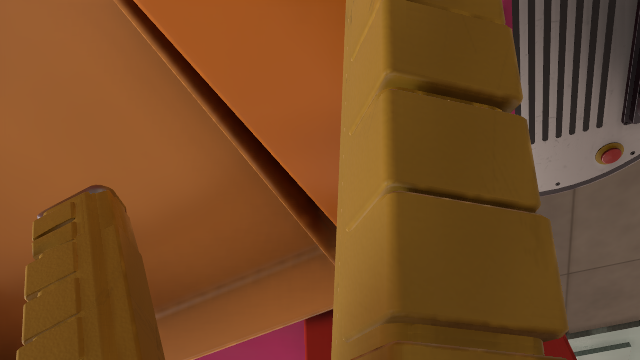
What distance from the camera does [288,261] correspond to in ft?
0.879

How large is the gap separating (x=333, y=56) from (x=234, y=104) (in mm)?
34

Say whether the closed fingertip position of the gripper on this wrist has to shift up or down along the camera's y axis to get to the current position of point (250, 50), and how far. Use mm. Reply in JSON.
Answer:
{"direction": "up", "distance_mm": 28}

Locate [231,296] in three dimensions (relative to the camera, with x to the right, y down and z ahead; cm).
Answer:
(-4.8, 6.3, 27.4)

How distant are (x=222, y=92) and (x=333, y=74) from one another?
3.4 centimetres

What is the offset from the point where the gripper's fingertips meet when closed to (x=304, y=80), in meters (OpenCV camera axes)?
(-0.002, -0.021, 0.011)

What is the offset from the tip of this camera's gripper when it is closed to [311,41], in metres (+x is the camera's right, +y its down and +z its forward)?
(0.000, -0.030, 0.003)

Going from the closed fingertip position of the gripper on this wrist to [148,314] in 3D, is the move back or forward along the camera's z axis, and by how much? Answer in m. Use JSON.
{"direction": "back", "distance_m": 0.027}

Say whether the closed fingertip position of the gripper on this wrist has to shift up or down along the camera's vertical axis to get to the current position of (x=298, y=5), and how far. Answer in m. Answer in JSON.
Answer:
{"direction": "up", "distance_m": 0.038}

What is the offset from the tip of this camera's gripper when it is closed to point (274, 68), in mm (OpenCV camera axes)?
(-11, -24, 8)

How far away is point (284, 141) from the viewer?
0.546ft

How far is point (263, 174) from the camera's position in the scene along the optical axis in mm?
182

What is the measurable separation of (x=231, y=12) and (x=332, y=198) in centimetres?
7.6

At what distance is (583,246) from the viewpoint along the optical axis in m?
1.422

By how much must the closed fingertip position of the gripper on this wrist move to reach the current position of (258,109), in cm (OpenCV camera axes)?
(-1.7, -1.3, 1.7)

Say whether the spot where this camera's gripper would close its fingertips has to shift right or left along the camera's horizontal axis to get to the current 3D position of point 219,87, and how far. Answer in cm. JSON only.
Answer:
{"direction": "left", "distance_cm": 2.8}

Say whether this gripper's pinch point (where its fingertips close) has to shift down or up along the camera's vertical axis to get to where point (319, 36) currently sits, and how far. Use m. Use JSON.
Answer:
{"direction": "up", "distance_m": 0.032}

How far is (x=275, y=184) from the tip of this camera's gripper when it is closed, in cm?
4.8

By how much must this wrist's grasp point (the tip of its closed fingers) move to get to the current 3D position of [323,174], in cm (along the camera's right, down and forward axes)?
(0.3, 0.7, 3.5)

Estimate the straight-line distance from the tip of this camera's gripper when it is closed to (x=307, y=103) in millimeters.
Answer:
22
